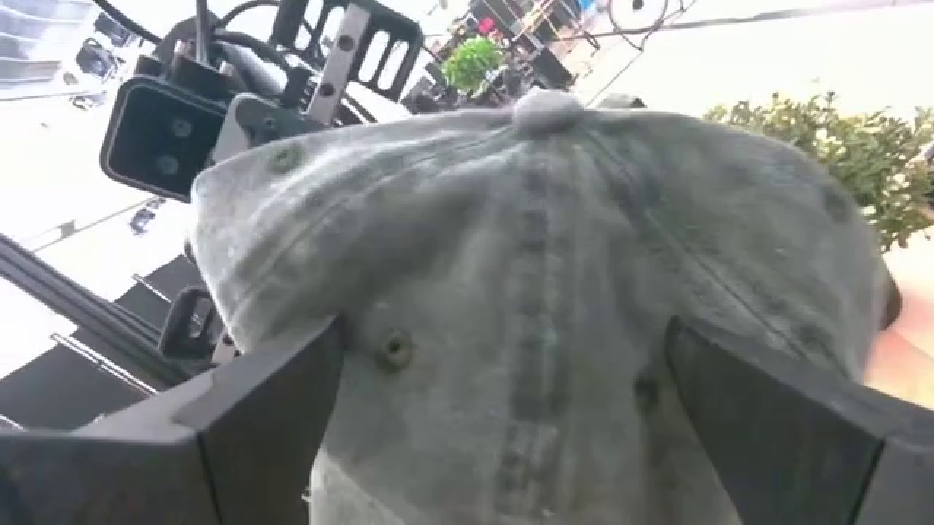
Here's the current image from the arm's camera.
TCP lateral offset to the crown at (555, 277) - 0.8 centimetres to the right
